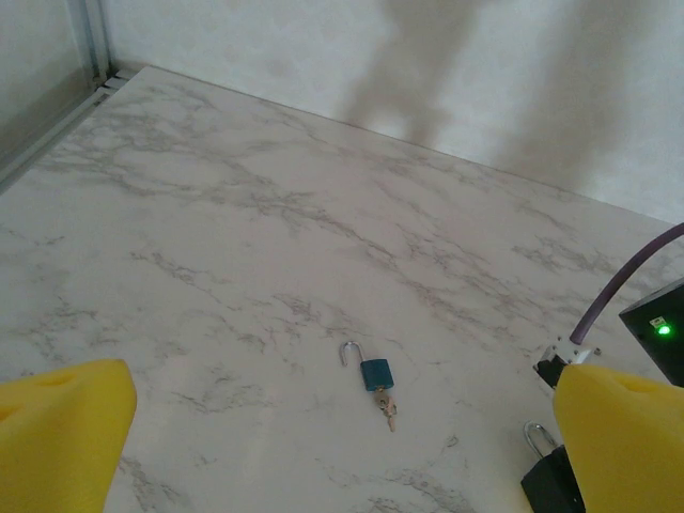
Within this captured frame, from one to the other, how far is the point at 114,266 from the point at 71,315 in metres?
0.06

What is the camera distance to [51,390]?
0.08 meters

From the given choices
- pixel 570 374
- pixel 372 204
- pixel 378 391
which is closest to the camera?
pixel 570 374

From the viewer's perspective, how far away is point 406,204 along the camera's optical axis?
0.54 meters

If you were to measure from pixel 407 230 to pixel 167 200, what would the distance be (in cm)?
27.5

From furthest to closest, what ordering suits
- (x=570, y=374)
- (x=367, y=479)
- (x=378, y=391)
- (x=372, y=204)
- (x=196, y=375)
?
(x=372, y=204) → (x=378, y=391) → (x=196, y=375) → (x=367, y=479) → (x=570, y=374)

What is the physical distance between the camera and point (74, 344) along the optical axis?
32.9cm

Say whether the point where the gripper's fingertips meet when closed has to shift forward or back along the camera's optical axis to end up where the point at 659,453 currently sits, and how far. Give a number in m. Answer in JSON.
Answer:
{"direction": "back", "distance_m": 0.030}

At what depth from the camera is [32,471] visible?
0.219 feet

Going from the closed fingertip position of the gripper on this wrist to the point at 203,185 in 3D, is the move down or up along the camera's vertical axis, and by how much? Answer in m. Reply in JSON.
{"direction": "up", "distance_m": 0.109}

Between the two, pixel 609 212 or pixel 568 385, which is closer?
pixel 568 385

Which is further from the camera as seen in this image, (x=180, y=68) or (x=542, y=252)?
(x=180, y=68)

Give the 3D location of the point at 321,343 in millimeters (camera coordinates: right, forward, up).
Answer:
(-18, 381, -81)

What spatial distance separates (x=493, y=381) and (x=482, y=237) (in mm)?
197

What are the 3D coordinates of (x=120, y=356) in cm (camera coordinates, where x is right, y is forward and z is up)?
(-17.6, 33.2, -8.1)

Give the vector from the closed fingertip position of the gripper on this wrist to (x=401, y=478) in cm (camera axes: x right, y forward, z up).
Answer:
(4.6, 22.7, -14.3)

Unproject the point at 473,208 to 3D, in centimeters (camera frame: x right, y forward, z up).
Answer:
(18.0, 56.5, 6.2)

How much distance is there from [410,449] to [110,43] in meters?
0.65

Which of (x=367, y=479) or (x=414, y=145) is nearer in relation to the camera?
(x=367, y=479)

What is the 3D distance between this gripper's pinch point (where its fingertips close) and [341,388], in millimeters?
276

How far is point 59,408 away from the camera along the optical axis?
0.237 ft

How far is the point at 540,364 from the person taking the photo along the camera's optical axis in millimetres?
311

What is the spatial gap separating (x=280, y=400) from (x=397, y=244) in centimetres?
22.7

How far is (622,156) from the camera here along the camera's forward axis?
0.59 m

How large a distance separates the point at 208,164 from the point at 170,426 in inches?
12.11

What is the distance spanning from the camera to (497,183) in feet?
2.02

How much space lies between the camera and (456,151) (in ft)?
2.07
